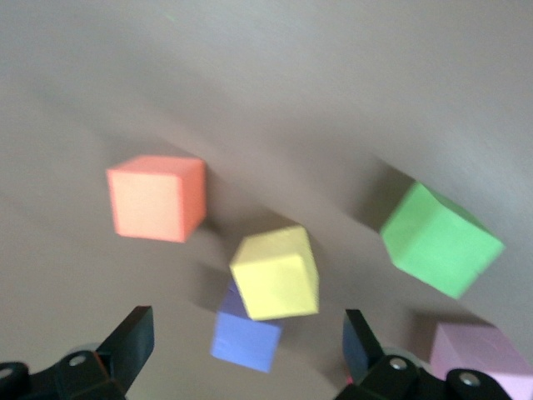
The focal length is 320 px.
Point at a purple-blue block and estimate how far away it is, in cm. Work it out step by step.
Pixel: (245, 342)
Opposite edges: (218, 317), (280, 336)
Size in the image = √((280 − 218)² + (336 − 317)²) = 65 px
True size ≈ 6.1 cm
Distance = focal length × true size ÷ size in the image = 320 × 6.1 ÷ 65 = 30.0 cm
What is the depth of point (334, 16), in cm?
25.6
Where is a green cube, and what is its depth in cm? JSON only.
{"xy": [435, 241], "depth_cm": 25.0}
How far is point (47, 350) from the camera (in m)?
0.439
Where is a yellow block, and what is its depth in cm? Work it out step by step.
Pixel: (275, 272)
Opposite edges: (265, 233), (284, 317)
Size in the image = √((284 − 265)² + (317 − 233)²) = 86 px
True size ≈ 8.1 cm
Distance = focal length × true size ÷ size in the image = 320 × 8.1 ÷ 86 = 30.1 cm
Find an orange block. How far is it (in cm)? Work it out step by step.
Pixel: (156, 192)
Opposite edges: (111, 199), (205, 199)
Size in the image = 205 − 111 = 94 px
True size ≈ 8.4 cm
Distance = focal length × true size ÷ size in the image = 320 × 8.4 ÷ 94 = 28.6 cm
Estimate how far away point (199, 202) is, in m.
0.312
